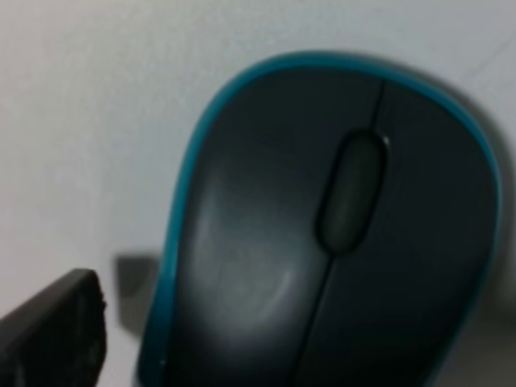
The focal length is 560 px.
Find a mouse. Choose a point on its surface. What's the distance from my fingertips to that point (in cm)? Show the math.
Where the fingertips would meet: pixel (308, 306), depth ≈ 12.0 cm
Mouse: pixel (331, 239), depth ≈ 8.8 cm
Forward = object depth − fingertip depth = 8.8 − 12.0 = -3.2 cm
Right of the fingertips ≈ 0.3 cm
Down from the fingertips ≈ -1.8 cm
Total distance = √(forward² + right² + down²) = √((-3.2)² + 0.3² + (-1.8)²) = 3.7 cm
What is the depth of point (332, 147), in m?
0.09
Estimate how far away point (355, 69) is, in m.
0.09
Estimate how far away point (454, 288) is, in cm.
9.2
